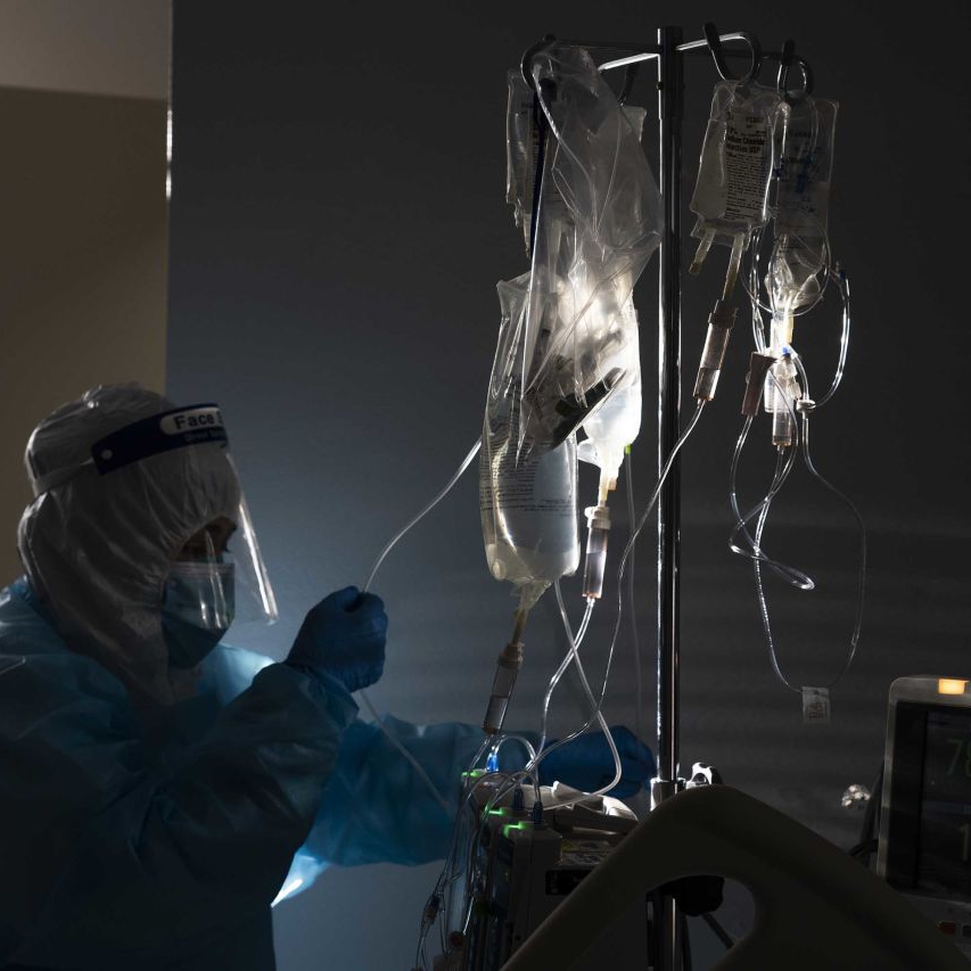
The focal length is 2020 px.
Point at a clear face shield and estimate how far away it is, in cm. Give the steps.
Location: (211, 550)
Endpoints: (167, 413), (220, 638)
Span in the image = √((220 - 167)² + (638 - 413)²) = 231 px
Actual span ≈ 21.8 cm
Depth = focal length × actual span / span in the image = 2020 × 21.8 / 231 = 190.6 cm
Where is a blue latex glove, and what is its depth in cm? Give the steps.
Location: (599, 763)
Endpoints: (542, 766), (656, 762)
Span in the image = √((656 - 542)² + (766 - 762)²) = 114 px
Actual span ≈ 10.5 cm
Depth = focal length × actual span / span in the image = 2020 × 10.5 / 114 = 186.1 cm
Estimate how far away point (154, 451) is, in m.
1.878
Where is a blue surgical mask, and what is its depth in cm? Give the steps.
Location: (197, 610)
Endpoints: (180, 666), (208, 564)
Span in the image = √((208 - 180)² + (666 - 564)²) = 106 px
Actual span ≈ 10.1 cm
Depth = focal length × actual span / span in the image = 2020 × 10.1 / 106 = 192.5 cm
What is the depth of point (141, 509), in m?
1.875
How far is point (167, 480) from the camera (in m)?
1.876
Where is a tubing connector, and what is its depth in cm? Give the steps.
Location: (505, 676)
Endpoints: (490, 733), (525, 608)
Span in the image = √((525 - 490)² + (733 - 608)²) = 130 px
Actual span ≈ 10.4 cm
Depth = focal length × actual span / span in the image = 2020 × 10.4 / 130 = 161.6 cm
